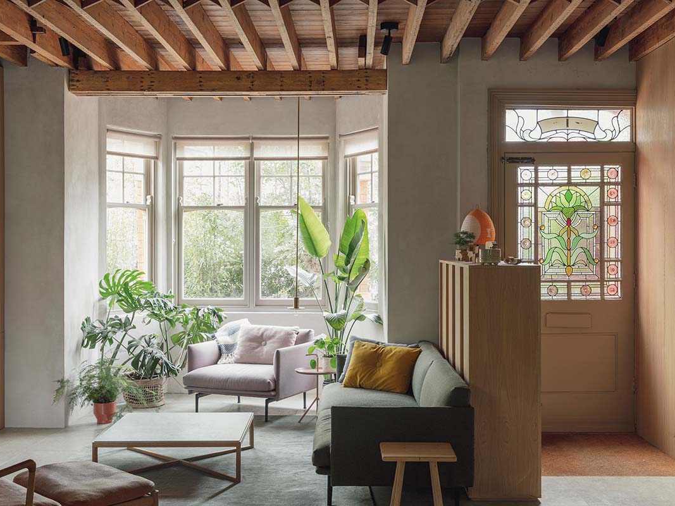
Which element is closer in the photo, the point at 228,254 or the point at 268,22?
the point at 268,22

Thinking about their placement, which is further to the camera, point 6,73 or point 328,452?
point 6,73

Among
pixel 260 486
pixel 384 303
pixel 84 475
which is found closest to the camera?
pixel 84 475

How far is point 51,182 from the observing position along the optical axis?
17.0 ft

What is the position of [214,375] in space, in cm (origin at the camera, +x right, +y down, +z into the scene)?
(-108, 108, 554)

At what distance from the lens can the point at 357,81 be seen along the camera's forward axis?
5.29 metres

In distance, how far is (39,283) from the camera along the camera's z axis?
5.17 meters

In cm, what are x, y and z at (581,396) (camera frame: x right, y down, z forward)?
(194, 114, 502)

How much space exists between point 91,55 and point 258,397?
10.3ft

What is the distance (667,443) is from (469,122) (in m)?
2.77

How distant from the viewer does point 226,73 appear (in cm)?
532

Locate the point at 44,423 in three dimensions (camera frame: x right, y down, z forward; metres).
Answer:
(-2.42, 1.41, 5.17)

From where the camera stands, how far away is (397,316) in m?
5.09

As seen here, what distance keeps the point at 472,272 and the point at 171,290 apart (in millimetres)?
4108

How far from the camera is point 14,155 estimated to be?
519 centimetres

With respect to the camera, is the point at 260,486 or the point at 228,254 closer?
the point at 260,486

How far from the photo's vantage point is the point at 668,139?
449 centimetres

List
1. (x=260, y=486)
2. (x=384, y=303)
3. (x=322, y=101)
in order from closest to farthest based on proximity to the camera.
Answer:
1. (x=260, y=486)
2. (x=384, y=303)
3. (x=322, y=101)

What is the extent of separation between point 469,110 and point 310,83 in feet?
4.41

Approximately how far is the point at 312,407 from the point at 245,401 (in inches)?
27.2

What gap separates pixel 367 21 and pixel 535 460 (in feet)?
10.5

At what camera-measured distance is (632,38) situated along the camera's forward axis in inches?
188

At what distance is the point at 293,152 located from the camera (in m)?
6.83
